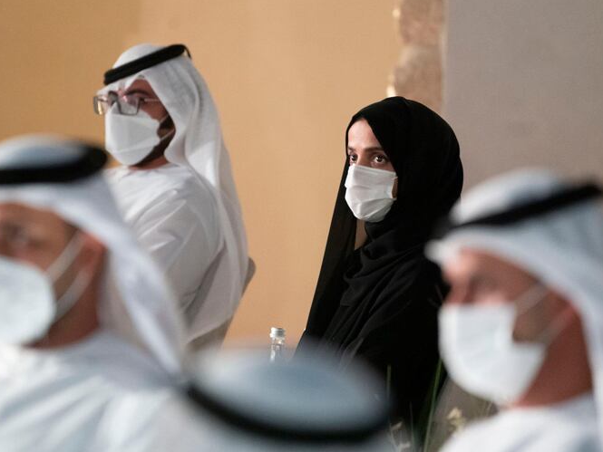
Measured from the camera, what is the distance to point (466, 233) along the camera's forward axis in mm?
4088

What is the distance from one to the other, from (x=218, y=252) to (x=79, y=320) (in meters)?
4.74

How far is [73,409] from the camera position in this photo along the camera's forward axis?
4052mm

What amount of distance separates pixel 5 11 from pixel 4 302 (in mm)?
12138

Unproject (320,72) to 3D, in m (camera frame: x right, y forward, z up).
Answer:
(0.12, 14.74, 0.95)

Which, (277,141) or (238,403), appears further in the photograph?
(277,141)

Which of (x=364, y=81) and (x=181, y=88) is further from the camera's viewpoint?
(x=364, y=81)

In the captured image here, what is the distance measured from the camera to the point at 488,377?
416cm

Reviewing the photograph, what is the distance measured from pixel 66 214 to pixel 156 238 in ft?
13.7

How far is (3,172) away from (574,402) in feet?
3.67

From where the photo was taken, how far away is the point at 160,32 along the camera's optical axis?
622 inches

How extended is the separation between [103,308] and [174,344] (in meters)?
0.26

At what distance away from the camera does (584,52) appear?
10549 mm

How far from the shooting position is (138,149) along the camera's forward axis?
29.9ft

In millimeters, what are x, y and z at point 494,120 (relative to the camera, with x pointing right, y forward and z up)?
(873, 10749, 480)

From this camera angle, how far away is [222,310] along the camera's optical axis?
8998 mm

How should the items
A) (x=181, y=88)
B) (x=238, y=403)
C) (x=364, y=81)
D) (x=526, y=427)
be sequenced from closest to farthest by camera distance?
(x=238, y=403)
(x=526, y=427)
(x=181, y=88)
(x=364, y=81)

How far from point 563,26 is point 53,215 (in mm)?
6516

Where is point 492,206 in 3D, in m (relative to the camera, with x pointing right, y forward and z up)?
(0.33, 4.06, 0.03)

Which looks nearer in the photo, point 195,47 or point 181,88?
point 181,88

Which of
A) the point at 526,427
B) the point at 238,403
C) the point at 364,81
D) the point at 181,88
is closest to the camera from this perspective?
the point at 238,403

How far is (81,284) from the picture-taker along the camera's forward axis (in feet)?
14.3

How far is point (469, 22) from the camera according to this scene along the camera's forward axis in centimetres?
1087
